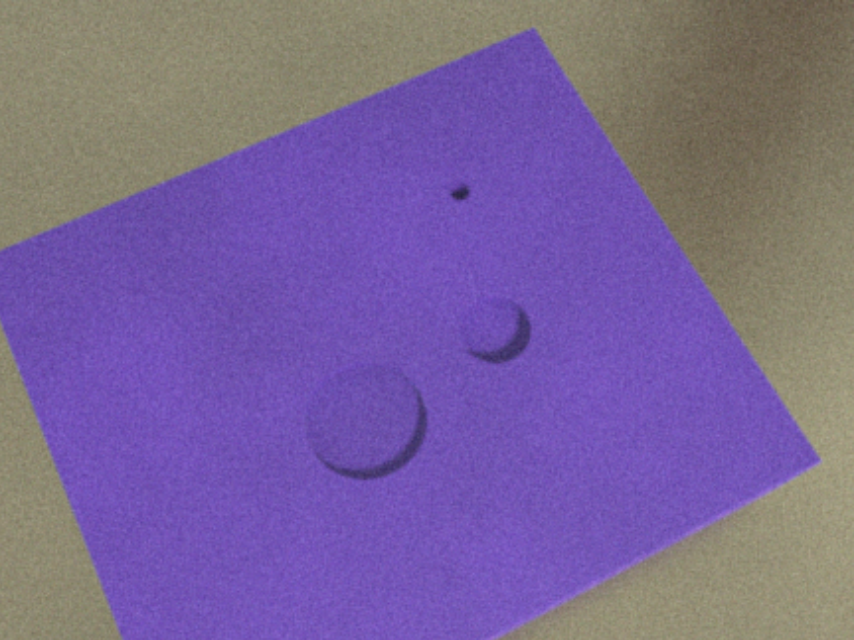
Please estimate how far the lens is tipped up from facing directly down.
about 22 deg

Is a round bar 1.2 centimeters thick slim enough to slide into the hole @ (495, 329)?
yes

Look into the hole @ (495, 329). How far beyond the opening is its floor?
about 0.5 centimeters

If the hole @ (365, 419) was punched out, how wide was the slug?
about 3.2 centimeters

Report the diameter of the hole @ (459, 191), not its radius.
about 0.6 centimeters

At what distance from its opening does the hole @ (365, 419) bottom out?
about 0.4 centimeters

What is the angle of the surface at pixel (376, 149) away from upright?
about 90 deg

